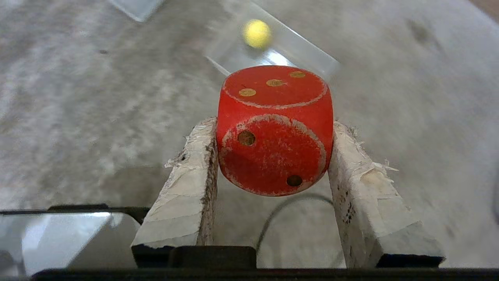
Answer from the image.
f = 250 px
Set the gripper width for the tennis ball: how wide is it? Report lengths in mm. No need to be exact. 72
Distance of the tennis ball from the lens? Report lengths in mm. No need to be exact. 618
